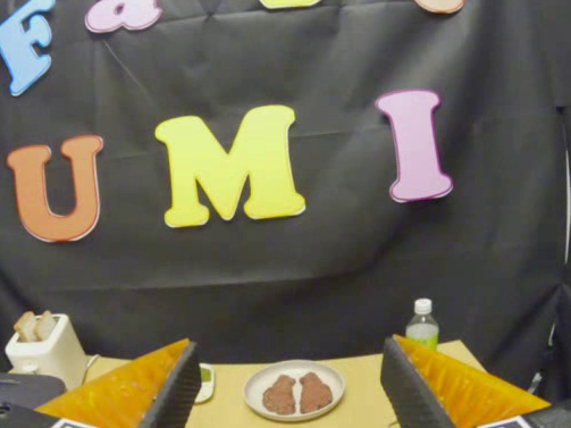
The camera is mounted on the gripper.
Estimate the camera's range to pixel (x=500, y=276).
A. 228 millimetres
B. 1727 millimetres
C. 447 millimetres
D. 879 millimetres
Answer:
D
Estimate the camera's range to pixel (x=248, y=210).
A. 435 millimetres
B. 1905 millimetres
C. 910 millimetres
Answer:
C
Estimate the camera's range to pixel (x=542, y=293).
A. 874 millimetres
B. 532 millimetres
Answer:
A
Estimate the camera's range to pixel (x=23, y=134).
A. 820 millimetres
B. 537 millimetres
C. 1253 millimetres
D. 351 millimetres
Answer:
A
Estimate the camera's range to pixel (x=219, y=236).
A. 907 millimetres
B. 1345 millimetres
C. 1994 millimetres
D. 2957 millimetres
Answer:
A
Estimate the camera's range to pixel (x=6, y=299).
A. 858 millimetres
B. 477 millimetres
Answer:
A
